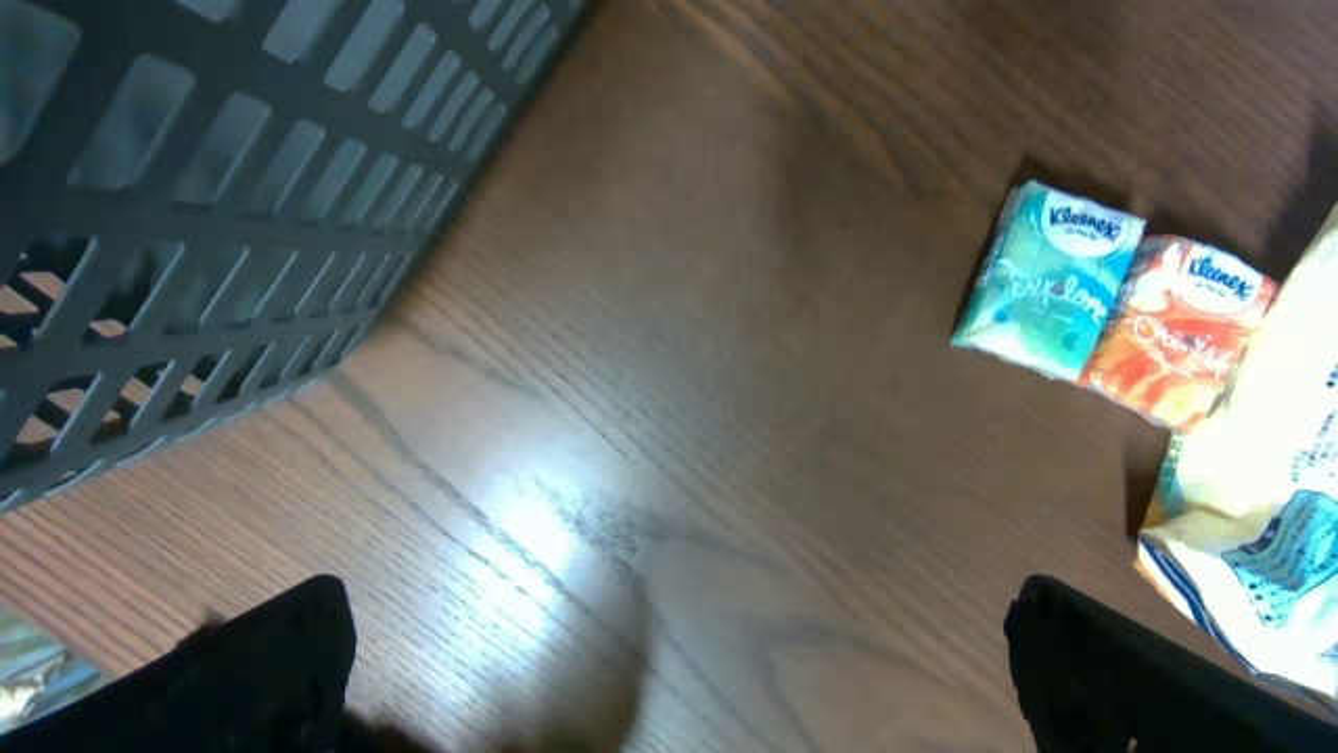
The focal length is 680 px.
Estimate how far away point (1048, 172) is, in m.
0.307
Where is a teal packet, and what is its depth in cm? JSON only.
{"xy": [1067, 241], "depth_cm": 28.1}
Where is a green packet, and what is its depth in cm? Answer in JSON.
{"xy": [49, 676], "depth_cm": 35.5}
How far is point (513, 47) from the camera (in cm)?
25.5
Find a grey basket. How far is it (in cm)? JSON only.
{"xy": [247, 139], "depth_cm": 15.2}
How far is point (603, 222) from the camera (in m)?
0.318
